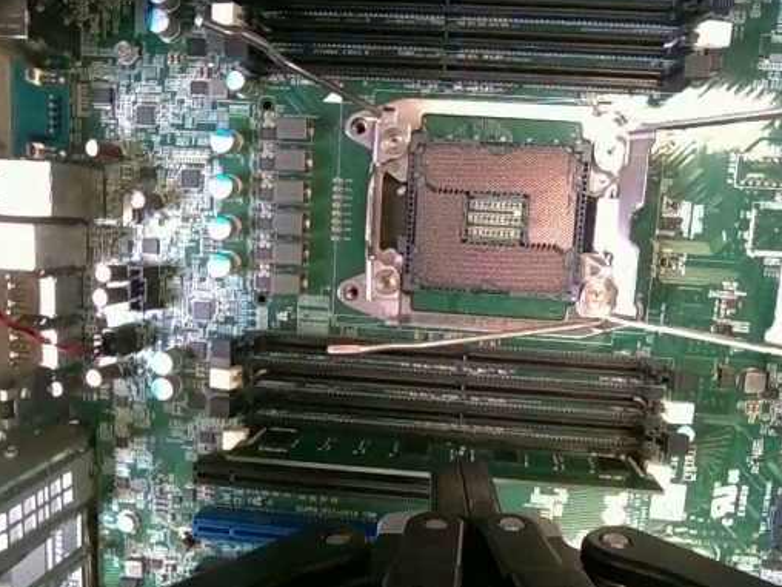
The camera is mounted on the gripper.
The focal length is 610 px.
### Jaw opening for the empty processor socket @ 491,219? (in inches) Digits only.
2.3

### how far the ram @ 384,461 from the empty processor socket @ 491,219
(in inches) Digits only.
3.4

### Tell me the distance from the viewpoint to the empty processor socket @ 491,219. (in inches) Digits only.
8.0

